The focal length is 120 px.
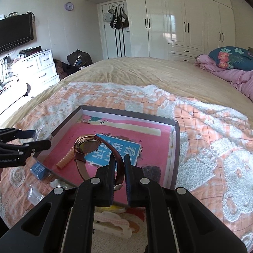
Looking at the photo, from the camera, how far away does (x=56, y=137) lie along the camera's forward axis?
11.38 inches

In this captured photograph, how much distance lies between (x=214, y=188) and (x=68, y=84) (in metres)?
0.817

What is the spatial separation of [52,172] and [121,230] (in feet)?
0.546

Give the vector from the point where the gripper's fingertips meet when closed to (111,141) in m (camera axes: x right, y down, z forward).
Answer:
(-0.030, -0.003, 0.162)

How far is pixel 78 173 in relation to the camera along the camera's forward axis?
227 millimetres

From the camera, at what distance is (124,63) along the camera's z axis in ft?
3.525

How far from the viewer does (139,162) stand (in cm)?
24.8

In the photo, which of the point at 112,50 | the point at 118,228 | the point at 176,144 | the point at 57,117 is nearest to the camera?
the point at 118,228

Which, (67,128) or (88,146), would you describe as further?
(67,128)

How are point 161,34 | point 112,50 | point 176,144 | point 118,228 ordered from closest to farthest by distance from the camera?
point 118,228 < point 176,144 < point 161,34 < point 112,50

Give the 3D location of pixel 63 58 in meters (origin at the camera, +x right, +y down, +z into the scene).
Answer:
(-1.148, -1.274, 1.720)

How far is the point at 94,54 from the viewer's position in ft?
8.577

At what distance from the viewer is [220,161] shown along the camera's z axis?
0.222 metres

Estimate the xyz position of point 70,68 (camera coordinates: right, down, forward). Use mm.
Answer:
(-842, -884, 1520)

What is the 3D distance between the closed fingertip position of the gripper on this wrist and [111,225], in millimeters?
112

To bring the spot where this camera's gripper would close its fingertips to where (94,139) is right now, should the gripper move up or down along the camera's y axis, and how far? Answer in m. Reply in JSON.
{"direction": "up", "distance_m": 0.023}

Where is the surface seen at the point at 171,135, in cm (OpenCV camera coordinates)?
(12.1, 2.3, 30.3)

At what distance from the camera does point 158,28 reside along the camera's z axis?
5.698 ft

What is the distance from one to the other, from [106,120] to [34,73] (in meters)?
1.408

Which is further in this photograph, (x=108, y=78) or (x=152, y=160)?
(x=108, y=78)

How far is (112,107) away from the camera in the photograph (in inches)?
16.60

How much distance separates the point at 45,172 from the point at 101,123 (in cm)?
21.0

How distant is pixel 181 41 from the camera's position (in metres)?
1.746

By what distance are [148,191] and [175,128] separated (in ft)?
0.834

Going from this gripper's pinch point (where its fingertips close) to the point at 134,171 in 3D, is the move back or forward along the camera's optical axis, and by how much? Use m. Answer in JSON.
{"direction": "back", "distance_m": 0.040}

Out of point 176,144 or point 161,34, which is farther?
point 161,34

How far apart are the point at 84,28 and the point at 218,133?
3.065m
